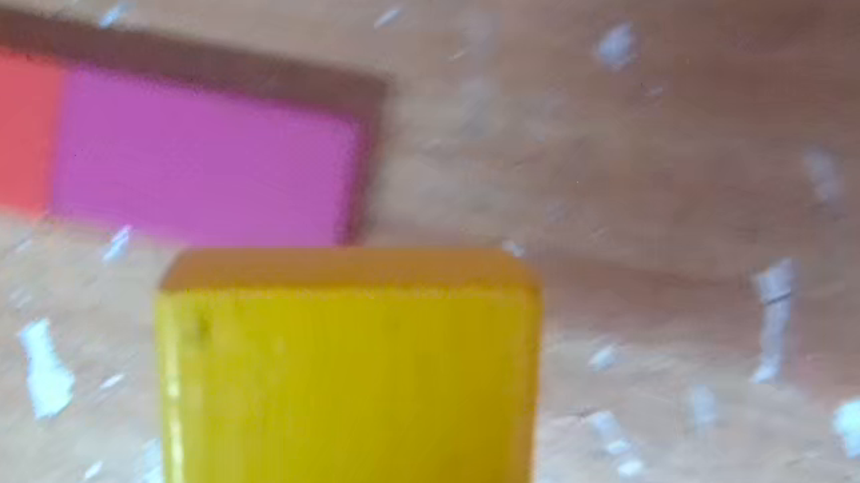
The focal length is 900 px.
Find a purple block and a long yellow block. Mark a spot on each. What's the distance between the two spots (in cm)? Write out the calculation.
Purple block: at (191, 166), depth ≈ 17.7 cm
Long yellow block: at (342, 366), depth ≈ 7.0 cm
Gap in the image plane ≈ 4.4 cm
Depth gap = 17.7 - 7.0 = 10.7 cm
Total distance = √(gap in the image plane² + depth gap²) = √(4.4² + 10.7²) = 11.6 cm
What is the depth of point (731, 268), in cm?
17.4
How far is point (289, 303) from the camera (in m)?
0.069
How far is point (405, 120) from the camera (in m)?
0.184
